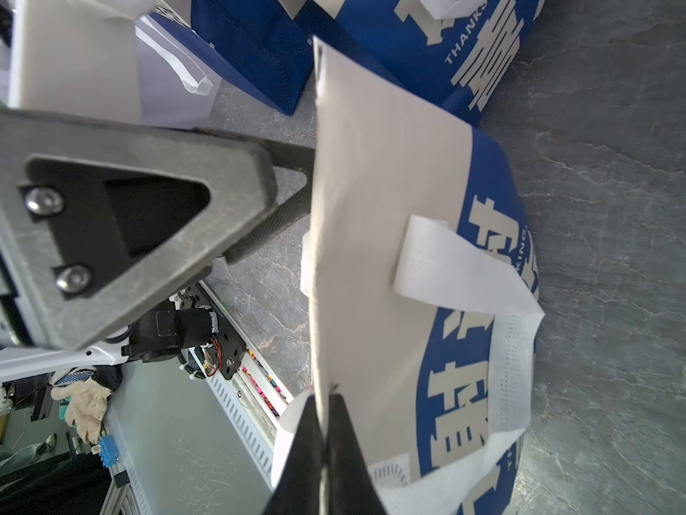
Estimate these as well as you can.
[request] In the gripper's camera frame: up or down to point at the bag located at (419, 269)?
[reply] Up
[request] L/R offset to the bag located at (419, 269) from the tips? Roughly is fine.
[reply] Right 4 centimeters
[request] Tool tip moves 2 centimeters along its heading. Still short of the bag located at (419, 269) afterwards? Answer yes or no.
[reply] Yes
